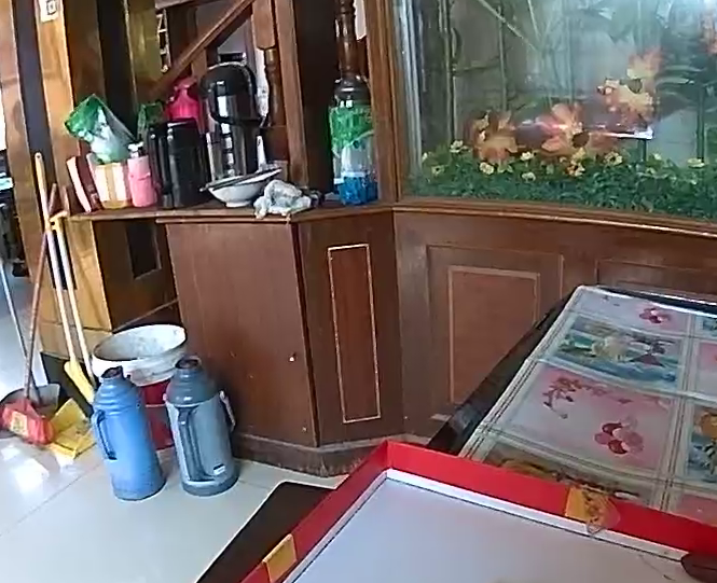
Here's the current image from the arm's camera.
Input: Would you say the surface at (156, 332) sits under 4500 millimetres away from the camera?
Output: Yes
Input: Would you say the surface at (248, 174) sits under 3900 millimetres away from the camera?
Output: Yes
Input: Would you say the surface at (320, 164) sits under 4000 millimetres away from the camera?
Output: Yes
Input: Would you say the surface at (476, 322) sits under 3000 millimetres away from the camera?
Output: Yes
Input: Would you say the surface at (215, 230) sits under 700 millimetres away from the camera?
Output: No
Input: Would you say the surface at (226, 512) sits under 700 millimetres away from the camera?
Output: No
